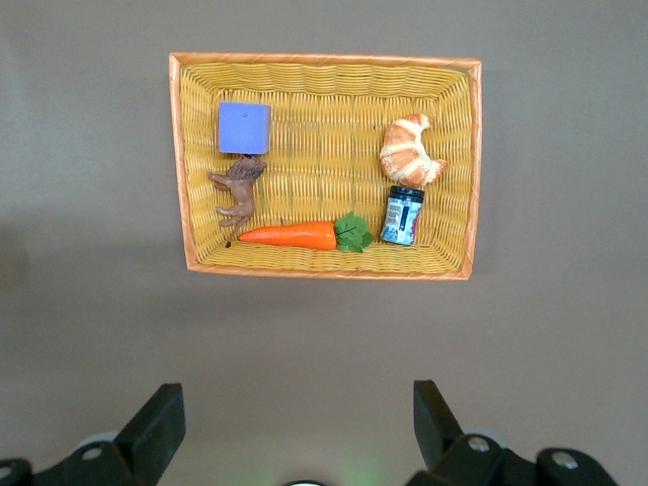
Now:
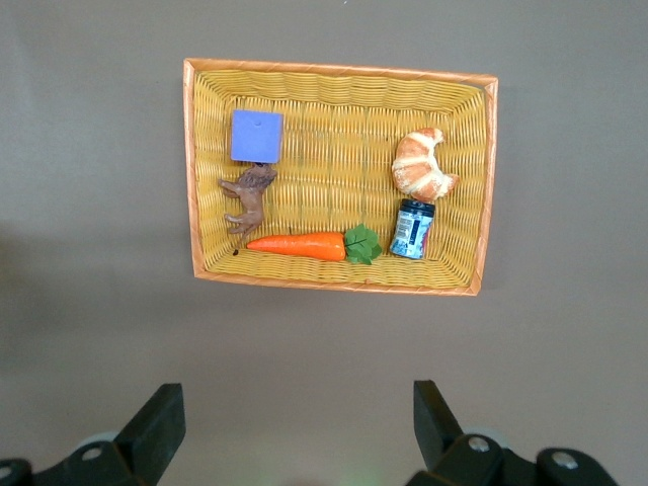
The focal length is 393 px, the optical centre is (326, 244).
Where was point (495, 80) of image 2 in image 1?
[478, 63]
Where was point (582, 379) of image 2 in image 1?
[578, 361]
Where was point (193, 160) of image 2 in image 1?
[182, 154]
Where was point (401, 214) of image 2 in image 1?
[390, 201]
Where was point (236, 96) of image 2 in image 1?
[223, 90]
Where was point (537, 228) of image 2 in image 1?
[527, 211]
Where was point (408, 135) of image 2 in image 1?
[395, 122]
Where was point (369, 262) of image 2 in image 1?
[360, 250]
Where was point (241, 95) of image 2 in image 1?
[228, 88]
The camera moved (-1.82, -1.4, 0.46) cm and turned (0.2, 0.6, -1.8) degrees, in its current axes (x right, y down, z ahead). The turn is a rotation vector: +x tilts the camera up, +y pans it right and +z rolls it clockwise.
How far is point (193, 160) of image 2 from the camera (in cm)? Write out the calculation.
Match in image 1: (182, 154)
Lens distortion: small
Without the rotation = (182, 154) rotated by (-0.2, -0.6, 1.8) degrees = (180, 151)
Disparity in x = 180 - 193 = -13 px
Pixels from centre = 180 - 326 = -146 px
Depth = (focal length · move right - pixels from centre · move ahead) / disparity = (393 · (-1.82) - (-146) · 0.46) / (-13) = (-715.26 - (-67.16)) / (-13) = -648.1 / (-13) = 49.9 cm
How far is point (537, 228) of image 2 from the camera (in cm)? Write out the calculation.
Match in image 1: (527, 211)
Lens distortion: small
Without the rotation = (527, 211) rotated by (-0.2, -0.6, 1.8) degrees = (523, 219)
Disparity in x = 523 - 537 = -14 px
Pixels from centre = 523 - 326 = 197 px
Depth = (focal length · move right - pixels from centre · move ahead) / disparity = (393 · (-1.82) - 197 · 0.46) / (-14) = (-715.26 - 90.62) / (-14) = -805.88 / (-14) = 57.6 cm
